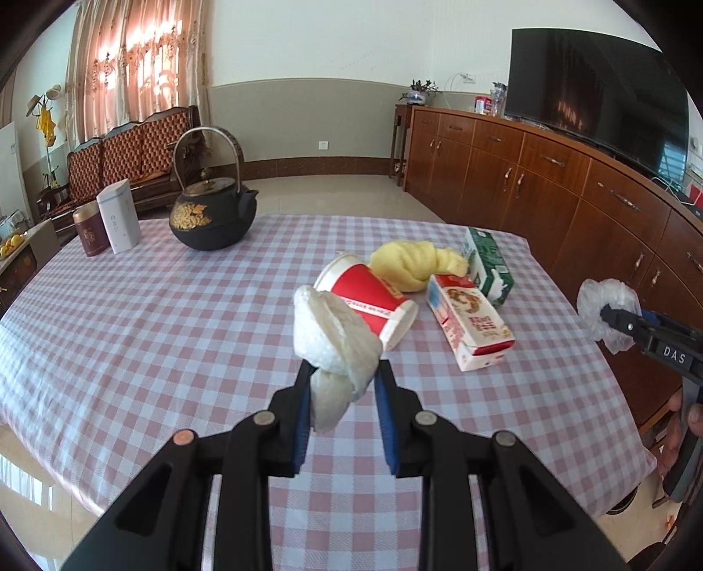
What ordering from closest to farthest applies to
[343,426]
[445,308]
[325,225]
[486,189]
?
1. [343,426]
2. [445,308]
3. [325,225]
4. [486,189]

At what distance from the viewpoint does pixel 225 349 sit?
0.790 ft

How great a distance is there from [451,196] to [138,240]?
1650mm

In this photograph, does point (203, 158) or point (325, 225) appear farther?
point (203, 158)

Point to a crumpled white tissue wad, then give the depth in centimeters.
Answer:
(334,343), 9.7 centimeters

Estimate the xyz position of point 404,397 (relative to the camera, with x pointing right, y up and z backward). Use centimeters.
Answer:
(2.1, -3.3, -8.6)

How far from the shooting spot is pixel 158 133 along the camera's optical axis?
1.586 metres

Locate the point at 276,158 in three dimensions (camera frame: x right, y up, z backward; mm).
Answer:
(-625, 1328, -2216)

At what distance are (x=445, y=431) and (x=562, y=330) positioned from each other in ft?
1.083

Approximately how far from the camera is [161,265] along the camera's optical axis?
35.2cm

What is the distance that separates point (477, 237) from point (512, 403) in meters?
0.223

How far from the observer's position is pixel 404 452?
0.065 m

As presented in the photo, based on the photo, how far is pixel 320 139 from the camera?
2181mm

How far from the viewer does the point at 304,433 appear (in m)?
0.077

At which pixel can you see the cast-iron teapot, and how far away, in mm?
(209, 218), 330 mm

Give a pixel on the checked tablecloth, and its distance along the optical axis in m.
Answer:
(132,334), 0.241 m

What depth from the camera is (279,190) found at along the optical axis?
201.6 cm

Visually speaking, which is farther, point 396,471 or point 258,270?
point 258,270

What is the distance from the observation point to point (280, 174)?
2315mm

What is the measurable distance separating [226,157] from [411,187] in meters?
1.703
